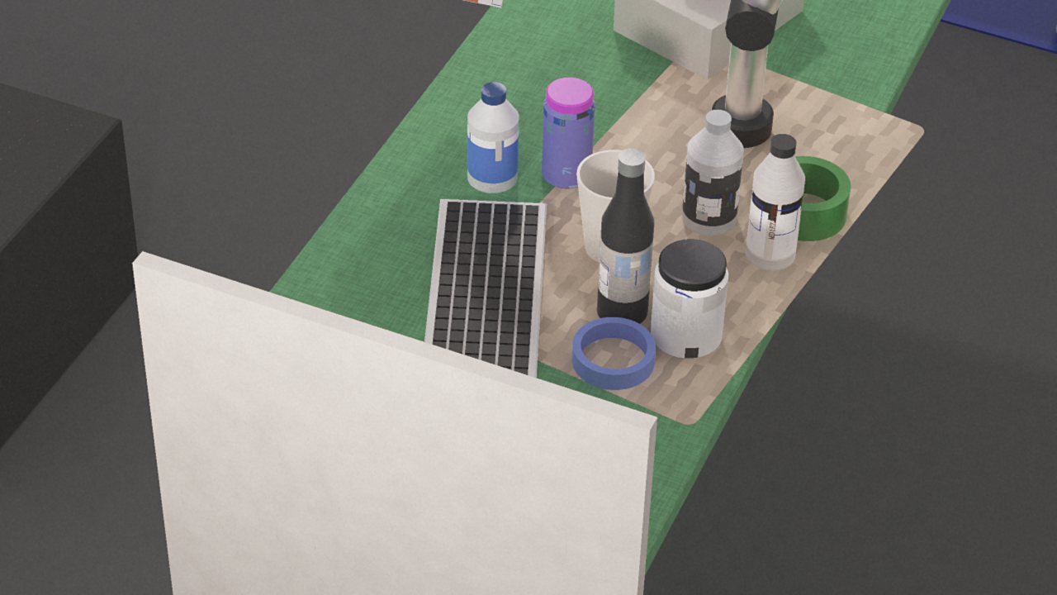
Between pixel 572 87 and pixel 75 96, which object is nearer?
pixel 572 87

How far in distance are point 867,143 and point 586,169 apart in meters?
0.419

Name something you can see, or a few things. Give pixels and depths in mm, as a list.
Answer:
- keyboard (488, 282): 2812 mm

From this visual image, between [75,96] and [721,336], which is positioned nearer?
[721,336]

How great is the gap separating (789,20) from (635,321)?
645 mm

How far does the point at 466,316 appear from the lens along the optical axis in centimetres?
277.3

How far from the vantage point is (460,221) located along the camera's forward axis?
9.499 feet

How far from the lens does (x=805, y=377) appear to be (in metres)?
3.913

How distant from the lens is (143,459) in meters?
3.748

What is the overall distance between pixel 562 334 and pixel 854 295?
4.544 ft

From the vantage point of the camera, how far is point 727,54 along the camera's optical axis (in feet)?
10.312

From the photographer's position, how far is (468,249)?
2.853 m

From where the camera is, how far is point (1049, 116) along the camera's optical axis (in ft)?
14.544

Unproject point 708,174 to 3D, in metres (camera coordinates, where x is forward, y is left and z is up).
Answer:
(2.844, -0.213, 0.145)

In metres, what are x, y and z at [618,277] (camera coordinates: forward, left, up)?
(2.732, -0.103, 0.023)

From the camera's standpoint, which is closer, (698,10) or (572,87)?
(572,87)

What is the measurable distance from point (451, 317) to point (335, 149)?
1.596m

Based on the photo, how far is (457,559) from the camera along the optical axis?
8.448ft
